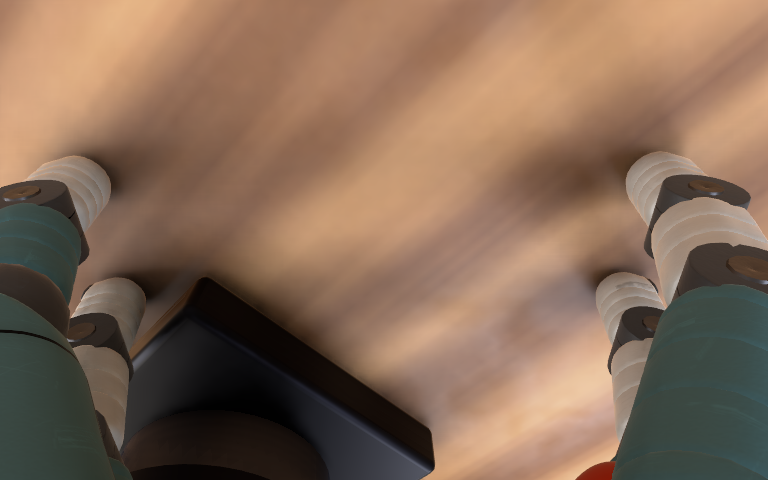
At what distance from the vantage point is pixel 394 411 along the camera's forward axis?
0.168 m

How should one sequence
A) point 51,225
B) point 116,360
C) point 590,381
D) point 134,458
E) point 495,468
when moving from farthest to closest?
point 495,468 → point 590,381 → point 134,458 → point 116,360 → point 51,225

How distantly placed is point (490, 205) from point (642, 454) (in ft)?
0.293

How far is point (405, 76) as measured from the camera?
0.117 meters

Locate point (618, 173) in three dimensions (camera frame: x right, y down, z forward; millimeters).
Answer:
(63, -18, 131)

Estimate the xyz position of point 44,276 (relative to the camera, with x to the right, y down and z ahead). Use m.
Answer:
(-0.055, 0.006, 0.080)

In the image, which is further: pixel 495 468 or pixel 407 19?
pixel 495 468

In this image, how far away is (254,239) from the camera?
0.456 feet

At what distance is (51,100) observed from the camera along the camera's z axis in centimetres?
11.9

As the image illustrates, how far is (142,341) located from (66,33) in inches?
3.32

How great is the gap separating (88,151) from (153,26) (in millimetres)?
38

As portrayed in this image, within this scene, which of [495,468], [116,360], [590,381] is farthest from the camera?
[495,468]

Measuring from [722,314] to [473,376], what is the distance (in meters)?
0.110

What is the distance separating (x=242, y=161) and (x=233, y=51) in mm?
27

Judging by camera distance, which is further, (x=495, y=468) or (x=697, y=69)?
(x=495, y=468)

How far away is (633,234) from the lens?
140mm

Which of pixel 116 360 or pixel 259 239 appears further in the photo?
pixel 259 239

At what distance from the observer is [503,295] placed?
0.150m

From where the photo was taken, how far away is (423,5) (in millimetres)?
109

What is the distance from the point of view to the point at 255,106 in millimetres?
120

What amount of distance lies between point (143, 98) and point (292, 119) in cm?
3.6

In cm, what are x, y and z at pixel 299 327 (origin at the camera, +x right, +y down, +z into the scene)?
(-2.7, 2.8, 15.5)

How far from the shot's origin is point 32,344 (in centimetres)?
6.2
